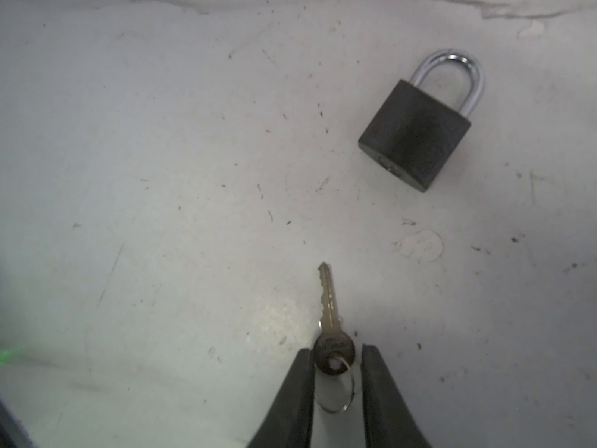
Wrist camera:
Question: how far r the fingers from the padlock at (415, 131)
In centimetres, please.
Answer: 8.5

Question: how far is the key at (333, 344) away from the gripper tips
In centimetres, please.
Answer: 0.6

Question: what's the in-plane offset to the shackle at (448, 55) from the tool tip's line
In centimetres, please. Count right and down as positive.
Answer: [4.9, -9.7]

Question: The shackle at (448, 55): still ahead of the fingertips after they advance 10 centimetres in the direction they face? Reply YES or NO.
Answer: NO

